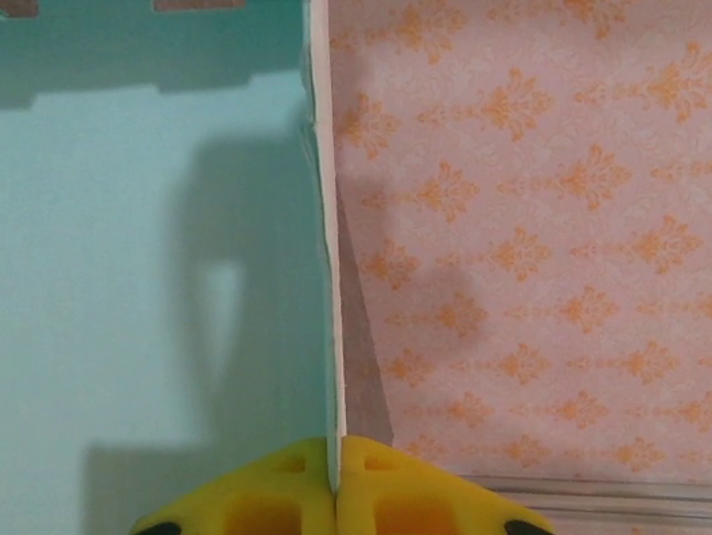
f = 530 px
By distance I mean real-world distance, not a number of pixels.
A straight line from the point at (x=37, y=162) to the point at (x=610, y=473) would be 28.0 inches long.
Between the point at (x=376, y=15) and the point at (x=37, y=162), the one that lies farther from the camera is the point at (x=376, y=15).
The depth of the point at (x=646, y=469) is 25.0 inches.
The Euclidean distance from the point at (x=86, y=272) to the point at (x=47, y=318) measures 0.5 inches.
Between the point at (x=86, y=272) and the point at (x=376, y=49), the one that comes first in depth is the point at (x=86, y=272).
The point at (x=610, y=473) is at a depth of 25.5 inches.
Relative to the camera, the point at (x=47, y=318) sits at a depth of 4.4 inches.
